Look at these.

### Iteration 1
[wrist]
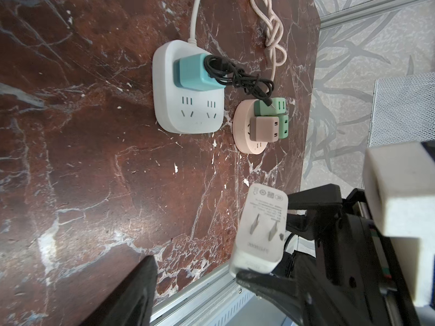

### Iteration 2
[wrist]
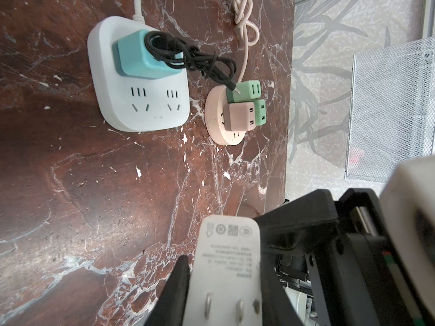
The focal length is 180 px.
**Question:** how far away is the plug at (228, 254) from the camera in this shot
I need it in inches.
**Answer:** About 3.4 inches

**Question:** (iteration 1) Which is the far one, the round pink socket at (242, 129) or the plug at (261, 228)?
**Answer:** The round pink socket

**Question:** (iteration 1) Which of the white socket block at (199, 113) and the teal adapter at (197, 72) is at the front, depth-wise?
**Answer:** The teal adapter

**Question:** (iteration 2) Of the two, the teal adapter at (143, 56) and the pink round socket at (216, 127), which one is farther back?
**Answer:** The pink round socket

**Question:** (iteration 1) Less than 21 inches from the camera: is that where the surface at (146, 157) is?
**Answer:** Yes

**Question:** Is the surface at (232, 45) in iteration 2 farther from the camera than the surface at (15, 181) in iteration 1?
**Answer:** Yes

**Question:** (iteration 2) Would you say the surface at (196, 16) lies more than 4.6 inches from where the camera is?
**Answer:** Yes

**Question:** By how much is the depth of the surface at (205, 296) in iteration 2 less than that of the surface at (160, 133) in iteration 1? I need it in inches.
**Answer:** 6.2 inches

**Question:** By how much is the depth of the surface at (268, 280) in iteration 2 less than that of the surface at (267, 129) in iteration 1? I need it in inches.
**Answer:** 9.2 inches

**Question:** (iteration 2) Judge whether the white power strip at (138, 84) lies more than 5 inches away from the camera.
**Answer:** Yes

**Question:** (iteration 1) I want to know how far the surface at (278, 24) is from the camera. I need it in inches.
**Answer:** About 14.0 inches

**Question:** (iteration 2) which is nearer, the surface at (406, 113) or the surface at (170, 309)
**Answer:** The surface at (170, 309)

